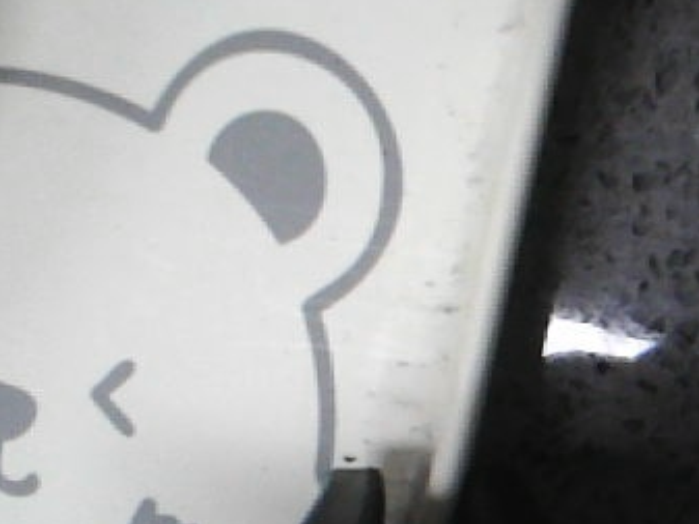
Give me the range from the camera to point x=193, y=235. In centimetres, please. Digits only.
13.1
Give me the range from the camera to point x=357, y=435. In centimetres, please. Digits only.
12.5
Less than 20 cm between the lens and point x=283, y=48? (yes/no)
yes
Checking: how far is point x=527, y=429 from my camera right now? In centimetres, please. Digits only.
12.1
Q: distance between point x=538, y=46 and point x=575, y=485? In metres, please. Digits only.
0.053
